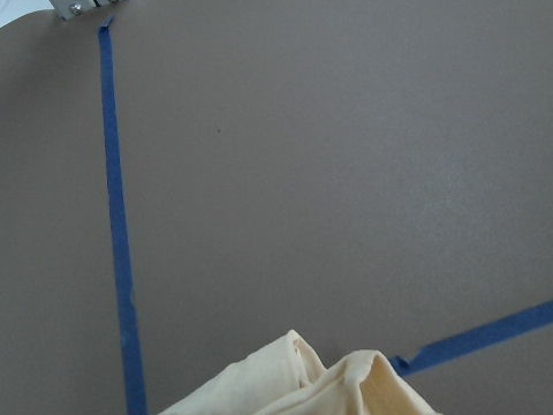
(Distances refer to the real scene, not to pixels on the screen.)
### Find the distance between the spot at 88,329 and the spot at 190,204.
4 inches

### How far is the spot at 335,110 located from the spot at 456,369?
7 inches

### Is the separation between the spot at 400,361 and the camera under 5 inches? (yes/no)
no

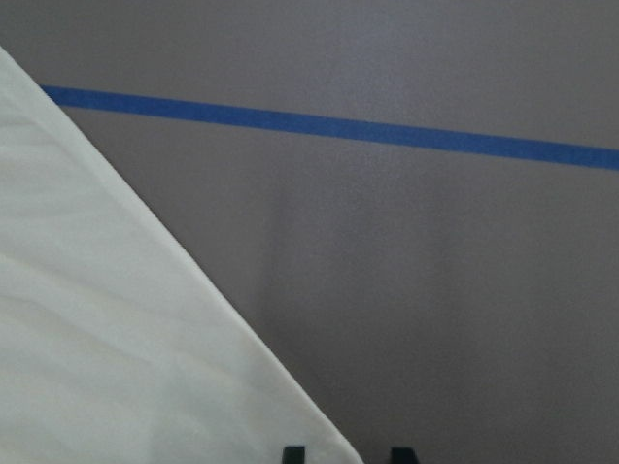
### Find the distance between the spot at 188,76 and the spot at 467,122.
5 inches

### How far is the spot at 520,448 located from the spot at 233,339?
4 inches

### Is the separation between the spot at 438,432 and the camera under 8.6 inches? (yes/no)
yes

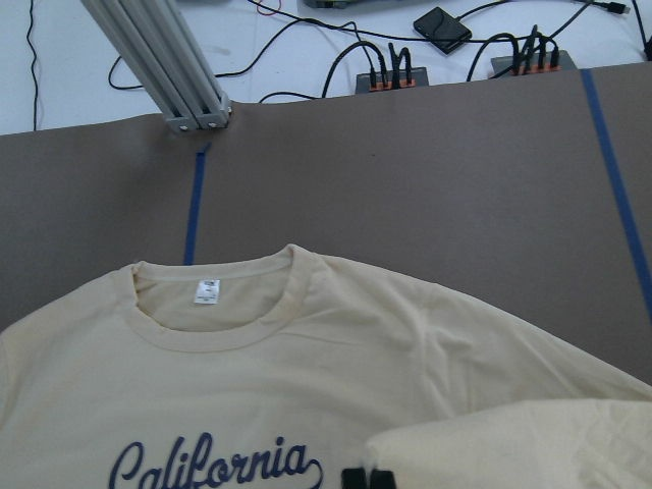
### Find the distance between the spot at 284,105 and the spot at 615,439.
17 inches

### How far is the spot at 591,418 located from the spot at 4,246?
22 inches

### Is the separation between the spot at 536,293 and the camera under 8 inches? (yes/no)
no

